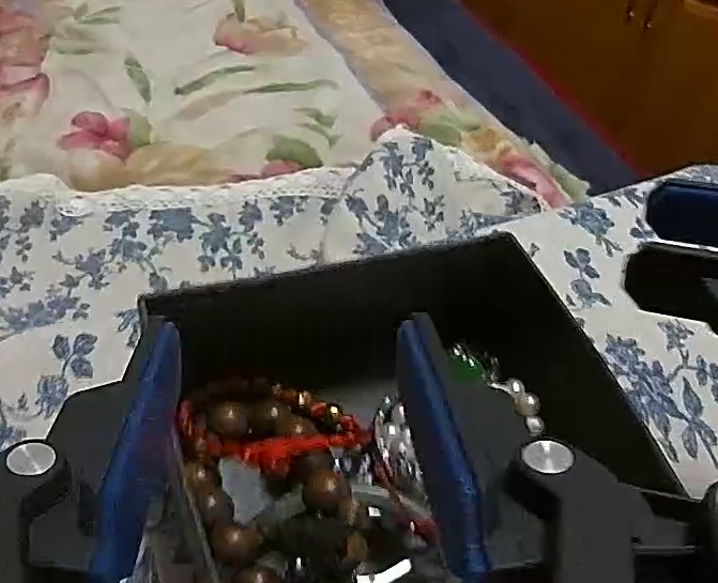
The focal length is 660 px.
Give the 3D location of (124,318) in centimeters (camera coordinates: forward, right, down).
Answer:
(23.7, -8.7, 1.2)

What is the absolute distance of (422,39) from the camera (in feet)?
3.454

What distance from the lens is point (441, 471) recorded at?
0.301ft

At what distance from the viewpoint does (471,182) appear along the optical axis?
0.758 meters

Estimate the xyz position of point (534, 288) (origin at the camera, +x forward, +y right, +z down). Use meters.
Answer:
(0.218, 0.059, 0.000)

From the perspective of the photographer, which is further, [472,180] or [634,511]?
[472,180]

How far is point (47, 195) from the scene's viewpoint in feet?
1.976

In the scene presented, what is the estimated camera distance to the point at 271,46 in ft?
3.088

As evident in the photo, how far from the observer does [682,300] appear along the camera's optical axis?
0.146 metres

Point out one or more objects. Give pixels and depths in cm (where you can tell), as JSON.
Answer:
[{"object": "bed", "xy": [36, 73], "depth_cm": 78.4}, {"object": "black open-top box", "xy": [518, 297], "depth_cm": 22.5}, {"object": "red cord", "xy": [293, 431]}, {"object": "brown wooden bead bracelet", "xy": [283, 554]}]

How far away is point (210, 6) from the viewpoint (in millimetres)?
993

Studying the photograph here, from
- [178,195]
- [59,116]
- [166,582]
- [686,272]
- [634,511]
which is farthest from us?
[59,116]

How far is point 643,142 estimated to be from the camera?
56.30 inches

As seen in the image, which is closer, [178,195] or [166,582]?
[166,582]

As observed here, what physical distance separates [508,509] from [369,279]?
0.134 metres

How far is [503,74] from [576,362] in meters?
0.903

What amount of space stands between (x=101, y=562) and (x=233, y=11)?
1061mm

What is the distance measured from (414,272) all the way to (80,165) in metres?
0.577
